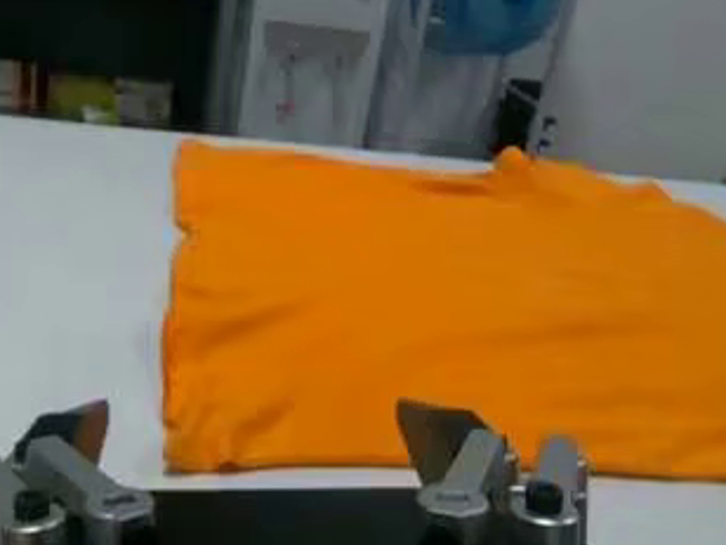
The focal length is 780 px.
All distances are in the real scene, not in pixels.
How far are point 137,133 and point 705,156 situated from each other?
6.944 ft

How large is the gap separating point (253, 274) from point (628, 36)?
2017 millimetres

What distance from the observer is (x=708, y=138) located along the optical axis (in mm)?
2438

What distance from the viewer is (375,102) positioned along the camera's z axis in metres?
2.135

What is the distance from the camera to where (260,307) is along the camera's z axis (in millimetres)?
459

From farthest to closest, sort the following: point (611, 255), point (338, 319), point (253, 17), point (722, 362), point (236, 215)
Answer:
point (253, 17) > point (611, 255) > point (236, 215) > point (722, 362) > point (338, 319)

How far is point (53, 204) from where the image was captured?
0.545 m

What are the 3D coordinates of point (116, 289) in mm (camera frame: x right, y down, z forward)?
(-149, 10, 454)

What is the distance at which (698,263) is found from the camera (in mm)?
682

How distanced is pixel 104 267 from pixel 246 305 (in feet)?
0.321

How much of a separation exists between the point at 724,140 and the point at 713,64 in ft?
0.768

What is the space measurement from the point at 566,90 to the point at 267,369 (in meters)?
2.041

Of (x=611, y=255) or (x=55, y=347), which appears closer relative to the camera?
(x=55, y=347)

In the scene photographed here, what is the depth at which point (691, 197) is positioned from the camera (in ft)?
2.839

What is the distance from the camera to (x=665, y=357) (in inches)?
20.34

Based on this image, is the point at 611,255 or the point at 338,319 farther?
the point at 611,255

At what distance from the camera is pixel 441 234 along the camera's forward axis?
0.631 meters

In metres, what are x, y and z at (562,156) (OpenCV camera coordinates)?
(0.554, -0.334, 2.353)

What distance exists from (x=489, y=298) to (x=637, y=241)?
0.220 meters

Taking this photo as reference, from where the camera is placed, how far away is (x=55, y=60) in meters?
1.873

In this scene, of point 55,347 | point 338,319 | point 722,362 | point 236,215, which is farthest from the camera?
point 236,215

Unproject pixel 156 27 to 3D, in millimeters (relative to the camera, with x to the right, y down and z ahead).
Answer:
(-526, -626, 1906)
